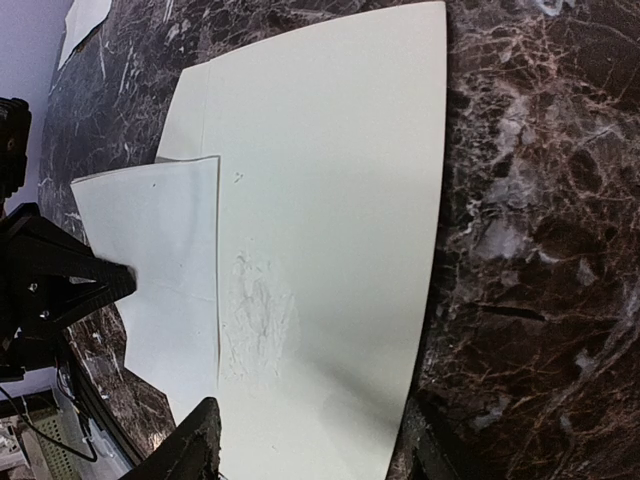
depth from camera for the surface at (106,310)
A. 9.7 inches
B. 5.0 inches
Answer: A.
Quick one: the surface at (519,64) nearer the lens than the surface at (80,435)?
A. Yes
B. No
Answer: A.
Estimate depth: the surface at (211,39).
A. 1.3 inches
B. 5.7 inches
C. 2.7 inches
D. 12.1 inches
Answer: B.
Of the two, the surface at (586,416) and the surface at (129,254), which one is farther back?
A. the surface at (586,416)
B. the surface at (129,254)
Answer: B.
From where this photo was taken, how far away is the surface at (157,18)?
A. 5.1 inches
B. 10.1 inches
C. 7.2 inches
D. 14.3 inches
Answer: C.
